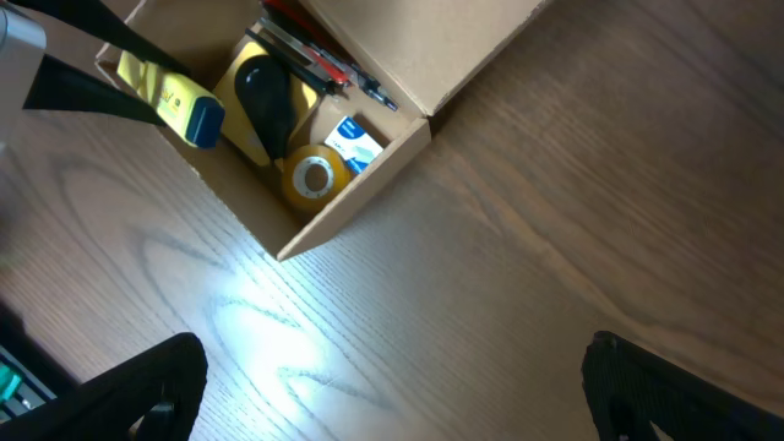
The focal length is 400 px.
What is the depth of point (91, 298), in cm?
39.6
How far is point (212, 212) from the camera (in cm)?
37.1
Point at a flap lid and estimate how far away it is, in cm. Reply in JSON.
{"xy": [429, 41], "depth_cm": 23.4}
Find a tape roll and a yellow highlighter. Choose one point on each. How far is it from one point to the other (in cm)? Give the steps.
Tape roll: pixel (316, 175), depth: about 33.6 cm
Yellow highlighter: pixel (189, 108), depth: about 18.2 cm
Gap across the image: about 3.5 cm
Depth gap = 33.6 - 18.2 = 15.4 cm
Straight-line distance = sqrt(gap across the image^2 + depth gap^2) = sqrt(3.5^2 + 15.4^2) = 15.8 cm
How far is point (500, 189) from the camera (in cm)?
33.4
